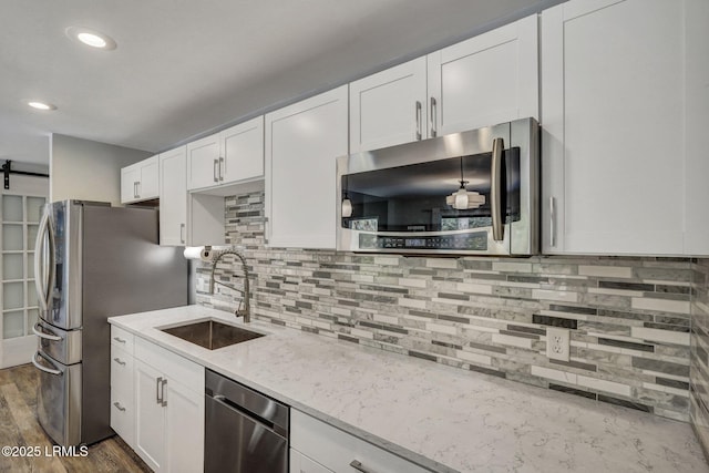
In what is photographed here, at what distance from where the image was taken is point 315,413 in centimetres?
118

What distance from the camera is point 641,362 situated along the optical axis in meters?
1.14

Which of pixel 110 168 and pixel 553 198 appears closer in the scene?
pixel 553 198

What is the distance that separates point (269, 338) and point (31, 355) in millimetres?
3993

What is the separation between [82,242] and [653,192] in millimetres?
3027

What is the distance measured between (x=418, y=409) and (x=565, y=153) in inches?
36.1

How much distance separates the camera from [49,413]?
2.59m

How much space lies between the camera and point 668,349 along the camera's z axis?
1.10 meters

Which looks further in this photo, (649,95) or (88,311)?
(88,311)

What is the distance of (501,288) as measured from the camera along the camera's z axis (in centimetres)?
142

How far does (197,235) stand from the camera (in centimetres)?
257

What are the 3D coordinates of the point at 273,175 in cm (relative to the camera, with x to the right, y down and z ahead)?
(-43, -32, 187)

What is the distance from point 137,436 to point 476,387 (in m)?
2.12

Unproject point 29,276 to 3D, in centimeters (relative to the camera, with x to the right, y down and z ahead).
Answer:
(-380, 47, 414)

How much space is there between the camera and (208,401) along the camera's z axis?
1635 millimetres

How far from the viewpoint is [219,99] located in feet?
7.30

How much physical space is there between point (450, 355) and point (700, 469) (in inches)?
31.8

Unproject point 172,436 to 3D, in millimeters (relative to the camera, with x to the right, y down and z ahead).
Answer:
(-969, 1066, 1880)

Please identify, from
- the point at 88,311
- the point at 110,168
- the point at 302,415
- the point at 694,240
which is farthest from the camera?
the point at 110,168

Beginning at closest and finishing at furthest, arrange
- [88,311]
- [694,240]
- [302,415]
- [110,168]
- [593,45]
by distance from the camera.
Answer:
[694,240]
[593,45]
[302,415]
[88,311]
[110,168]

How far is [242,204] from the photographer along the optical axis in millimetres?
2594

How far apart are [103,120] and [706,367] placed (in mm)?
3420
